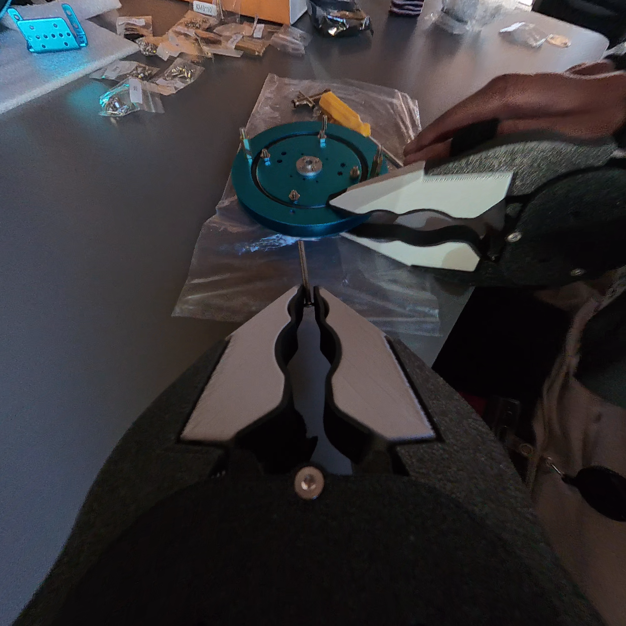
Q1. Which is the closer of the two, the blue bracket at (47, 30) or the cardboard box at (257, 8)?
A1. the blue bracket

Q2. Along the viewing direction, how far away is the blue metal disc at (281, 203)?
A2. approximately 18.7 cm

Q3. Of the two, pixel (135, 452) and the thin threaded metal rod at (302, 262), which one is farther back?
A3. the thin threaded metal rod at (302, 262)

Q4. What depth would a depth sensor at the camera report for pixel (220, 101)?
A4. approximately 27.5 cm

Q5. Is the camera closer to pixel (529, 15) than to pixel (565, 394)? (yes/no)
A5. no

Q6. Estimate how far the blue metal disc at (281, 203) lies from the blue bracket at (47, 30) in the physical scene.
A6. approximately 34.0 cm

Q7. How far away from the viewer does pixel (369, 616) sit?
A7. approximately 3.7 cm

